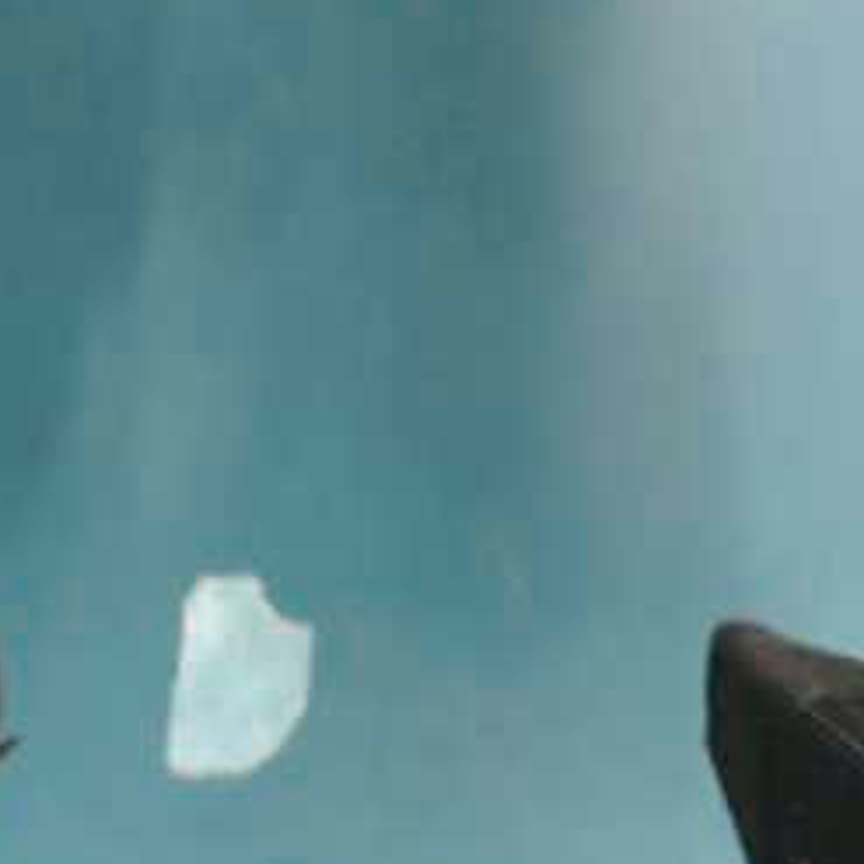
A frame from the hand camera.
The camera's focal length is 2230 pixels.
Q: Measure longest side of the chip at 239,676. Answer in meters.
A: 0.017 meters.
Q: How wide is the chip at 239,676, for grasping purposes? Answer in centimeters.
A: 1.2 centimeters.
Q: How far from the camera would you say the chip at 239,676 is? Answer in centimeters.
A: 18.9 centimeters.
